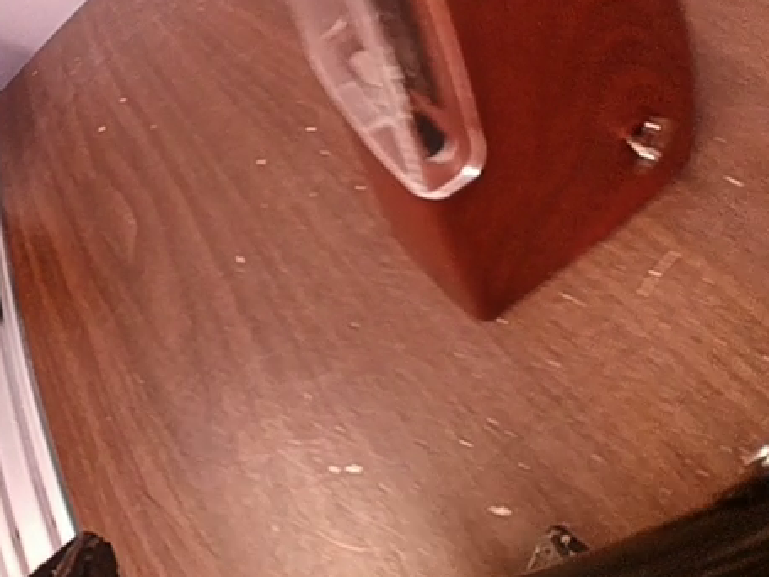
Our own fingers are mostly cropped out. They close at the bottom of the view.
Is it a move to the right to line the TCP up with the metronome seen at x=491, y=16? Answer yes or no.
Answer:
Yes
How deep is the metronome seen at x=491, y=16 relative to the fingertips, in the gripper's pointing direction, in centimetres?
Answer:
Around 4.8 centimetres
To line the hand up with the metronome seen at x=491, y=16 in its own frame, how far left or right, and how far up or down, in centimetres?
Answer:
3.3 centimetres right, 9.0 centimetres up
